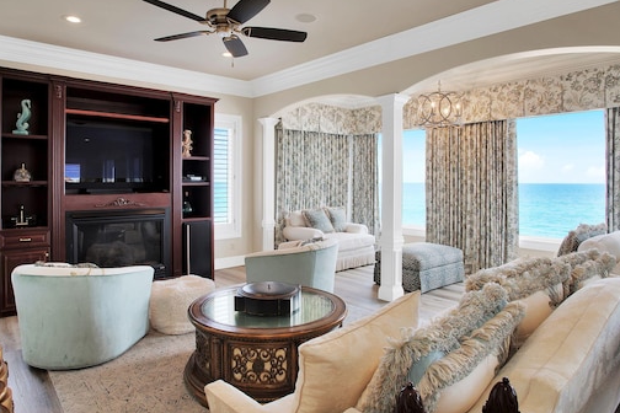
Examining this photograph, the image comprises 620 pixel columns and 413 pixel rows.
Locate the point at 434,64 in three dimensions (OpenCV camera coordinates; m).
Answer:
(1.27, -1.45, 4.20)

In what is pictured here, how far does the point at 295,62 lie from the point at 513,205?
3741mm

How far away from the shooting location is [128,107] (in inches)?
215

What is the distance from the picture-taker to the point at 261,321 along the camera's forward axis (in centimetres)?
279

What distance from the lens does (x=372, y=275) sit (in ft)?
20.3

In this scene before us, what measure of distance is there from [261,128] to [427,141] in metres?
2.82

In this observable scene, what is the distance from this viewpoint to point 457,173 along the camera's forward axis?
6749 mm

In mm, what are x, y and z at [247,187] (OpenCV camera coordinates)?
(-1028, -320, 6838)

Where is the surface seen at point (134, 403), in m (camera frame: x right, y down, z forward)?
(-1.11, 1.25, 2.68)

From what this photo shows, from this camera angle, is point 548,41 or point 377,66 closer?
point 548,41

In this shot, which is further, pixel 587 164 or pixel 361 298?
pixel 587 164

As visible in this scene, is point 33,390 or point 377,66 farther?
point 377,66

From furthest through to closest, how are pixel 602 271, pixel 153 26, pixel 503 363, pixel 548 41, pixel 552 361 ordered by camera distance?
pixel 153 26 > pixel 548 41 > pixel 602 271 > pixel 503 363 > pixel 552 361

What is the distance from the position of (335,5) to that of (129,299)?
3.04m

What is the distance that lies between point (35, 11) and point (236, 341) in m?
3.58

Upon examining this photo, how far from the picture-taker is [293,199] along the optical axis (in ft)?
24.4

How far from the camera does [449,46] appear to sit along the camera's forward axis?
13.3 feet

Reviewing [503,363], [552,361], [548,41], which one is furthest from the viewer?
[548,41]

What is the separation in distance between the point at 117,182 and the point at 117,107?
100 cm

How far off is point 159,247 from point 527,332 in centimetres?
458

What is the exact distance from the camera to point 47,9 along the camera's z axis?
370 centimetres

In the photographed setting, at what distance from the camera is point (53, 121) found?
443 cm

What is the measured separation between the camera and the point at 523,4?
347 cm
